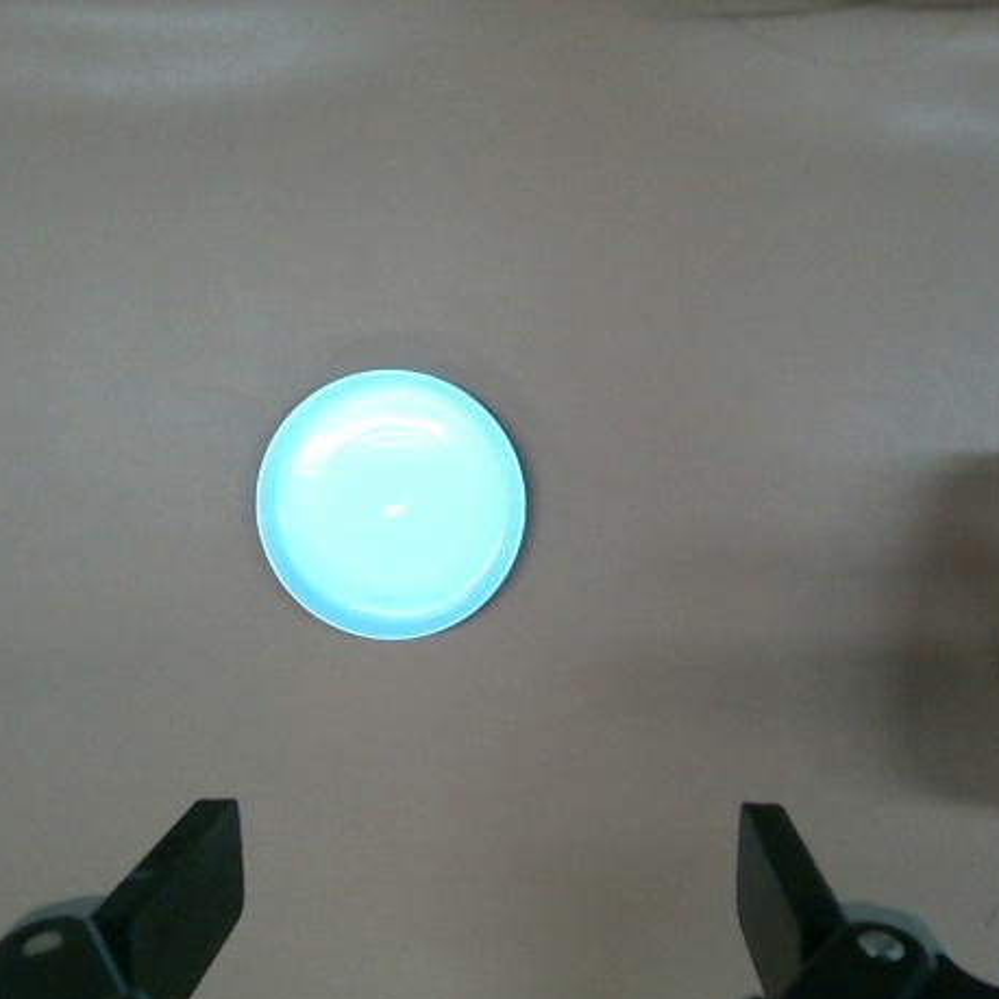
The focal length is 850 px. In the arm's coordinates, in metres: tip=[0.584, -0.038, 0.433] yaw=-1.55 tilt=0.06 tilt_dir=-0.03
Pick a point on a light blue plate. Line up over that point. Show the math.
Light blue plate: pixel (392, 488)
Where the gripper would land: (527, 602)
Error right in the picture ≈ -0.093 m
Error up in the picture ≈ 0.083 m
Picture right, in the arm's axes = (cos(yaw), sin(yaw)) = (cos(-1.55), sin(-1.55)) = (0.021, -1.000)
Picture up, in the arm's axes = (-sin(yaw), cos(yaw)) = (1.000, 0.021)
Move = error right · picture right + error up · picture up = -0.093 · (0.021, -1.000) + 0.083 · (1.000, 0.021) = (0.081, 0.095) m
Target = tip + move = (0.584, -0.038) + (0.081, 0.095) = (0.665, 0.057) m
Length of the move = √(0.081² + 0.095²) = 0.125 m
Lined up before moving (within 0.02 m)? 0.125 ≥ 0.02, so no
